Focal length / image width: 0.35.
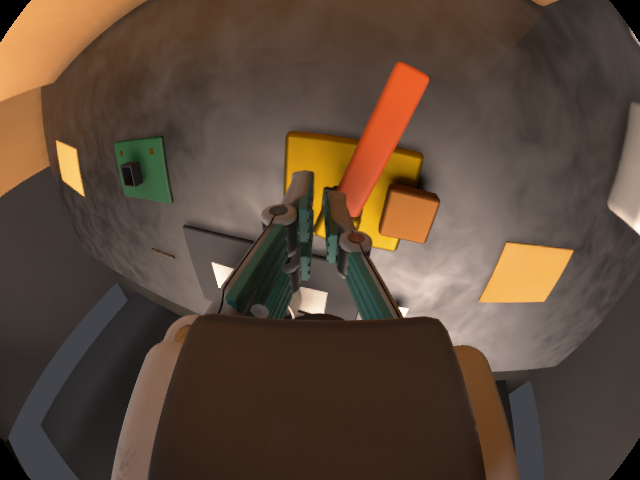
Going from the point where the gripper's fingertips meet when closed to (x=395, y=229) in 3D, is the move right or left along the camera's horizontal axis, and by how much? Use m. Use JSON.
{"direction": "right", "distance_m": 0.069}

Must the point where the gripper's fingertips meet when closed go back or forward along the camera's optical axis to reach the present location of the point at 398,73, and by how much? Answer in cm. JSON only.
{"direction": "back", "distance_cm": 3.4}

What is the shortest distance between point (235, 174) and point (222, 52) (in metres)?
0.139

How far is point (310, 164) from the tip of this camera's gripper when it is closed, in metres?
0.092

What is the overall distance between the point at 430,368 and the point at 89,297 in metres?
2.542

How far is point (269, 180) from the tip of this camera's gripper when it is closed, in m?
0.122

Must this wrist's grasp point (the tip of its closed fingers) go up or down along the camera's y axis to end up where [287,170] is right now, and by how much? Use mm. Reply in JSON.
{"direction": "up", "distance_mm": 54}

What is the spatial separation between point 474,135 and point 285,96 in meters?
0.178

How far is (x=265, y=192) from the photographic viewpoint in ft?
0.785

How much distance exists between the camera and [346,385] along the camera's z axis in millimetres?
17

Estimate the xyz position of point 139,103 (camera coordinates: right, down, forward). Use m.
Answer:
(-0.248, -0.188, 0.200)

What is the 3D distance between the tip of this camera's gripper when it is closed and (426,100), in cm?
14.2

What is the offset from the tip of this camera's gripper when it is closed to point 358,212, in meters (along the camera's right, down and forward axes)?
(0.027, -0.005, 0.021)

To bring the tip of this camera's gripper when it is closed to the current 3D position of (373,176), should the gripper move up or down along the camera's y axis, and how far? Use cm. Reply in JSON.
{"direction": "up", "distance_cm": 2.6}

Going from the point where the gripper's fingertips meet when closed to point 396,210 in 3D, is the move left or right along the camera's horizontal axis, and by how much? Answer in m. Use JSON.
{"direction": "right", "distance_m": 0.066}

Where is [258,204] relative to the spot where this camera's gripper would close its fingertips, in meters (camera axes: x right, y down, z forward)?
(-0.069, -0.026, 0.118)

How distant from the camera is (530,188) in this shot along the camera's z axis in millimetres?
162

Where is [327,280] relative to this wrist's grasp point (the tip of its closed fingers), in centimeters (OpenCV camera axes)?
(1.0, 6.4, 14.3)

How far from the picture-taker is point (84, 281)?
1216mm

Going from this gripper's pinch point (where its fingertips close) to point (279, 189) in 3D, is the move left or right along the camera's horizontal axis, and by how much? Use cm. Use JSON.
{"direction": "left", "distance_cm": 4.2}
